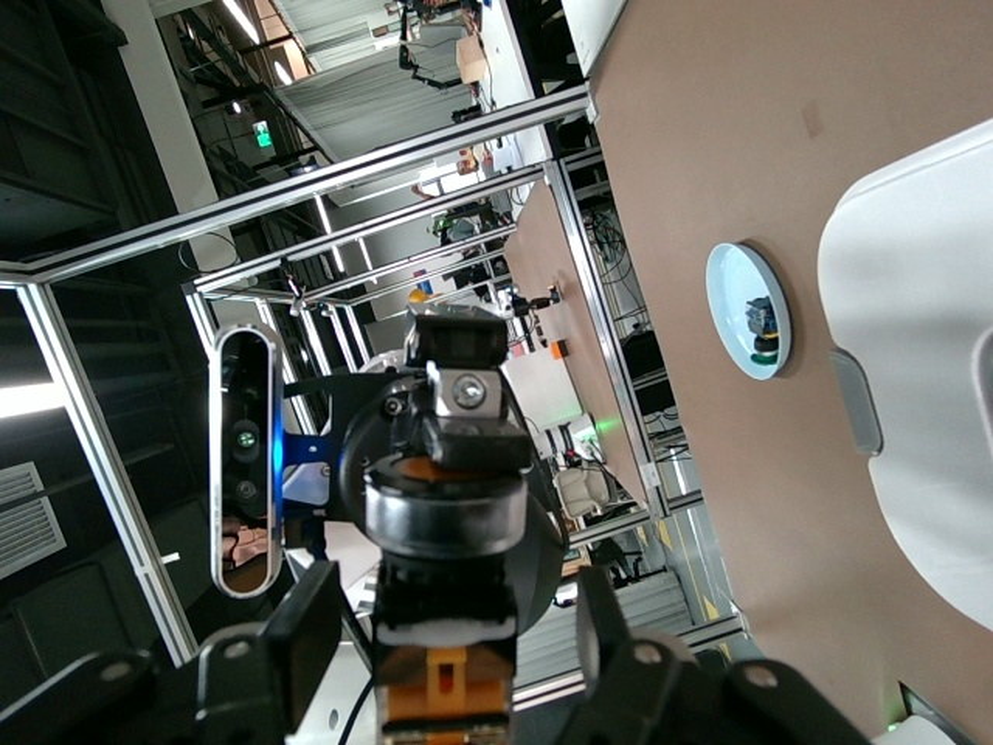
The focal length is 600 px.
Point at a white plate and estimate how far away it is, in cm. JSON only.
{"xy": [739, 275], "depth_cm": 76.0}
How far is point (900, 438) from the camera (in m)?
0.315
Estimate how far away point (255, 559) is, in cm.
26.8
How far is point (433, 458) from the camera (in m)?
0.164
